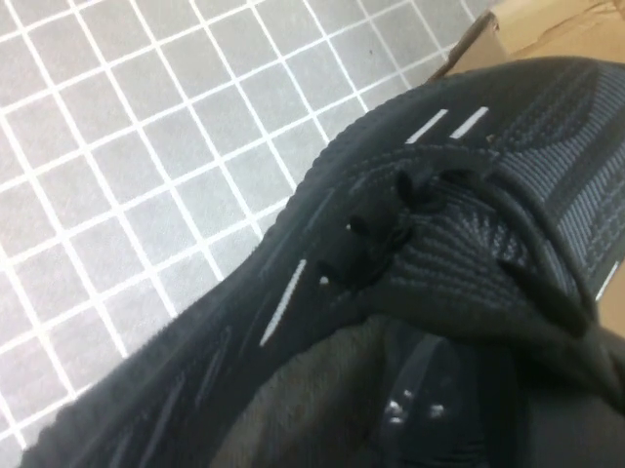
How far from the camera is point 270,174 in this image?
1.412 feet

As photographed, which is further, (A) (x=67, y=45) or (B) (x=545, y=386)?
(A) (x=67, y=45)

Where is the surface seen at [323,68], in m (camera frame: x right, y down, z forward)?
(0.015, -0.132, 0.452)

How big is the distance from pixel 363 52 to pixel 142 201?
0.205 metres

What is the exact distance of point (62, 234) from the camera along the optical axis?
0.401m

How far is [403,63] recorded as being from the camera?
1.520 ft

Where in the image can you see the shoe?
(430, 253)

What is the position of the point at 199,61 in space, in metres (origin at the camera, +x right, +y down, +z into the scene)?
(-0.078, -0.133, 0.438)

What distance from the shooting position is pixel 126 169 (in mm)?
415

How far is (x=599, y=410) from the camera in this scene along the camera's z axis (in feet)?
0.267

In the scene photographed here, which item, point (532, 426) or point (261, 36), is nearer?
point (532, 426)

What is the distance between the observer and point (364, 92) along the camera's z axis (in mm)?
454

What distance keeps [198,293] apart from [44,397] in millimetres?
116

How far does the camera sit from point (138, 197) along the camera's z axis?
413mm

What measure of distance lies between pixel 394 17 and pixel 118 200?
25.7 centimetres

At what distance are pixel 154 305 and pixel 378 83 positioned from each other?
237mm

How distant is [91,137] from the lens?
41.5 cm

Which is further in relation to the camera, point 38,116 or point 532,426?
point 38,116
